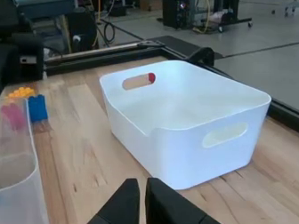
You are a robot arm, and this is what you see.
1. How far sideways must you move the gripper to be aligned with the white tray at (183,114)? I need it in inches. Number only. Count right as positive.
3.9
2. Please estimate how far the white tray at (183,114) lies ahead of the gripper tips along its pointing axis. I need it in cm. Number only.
34.8
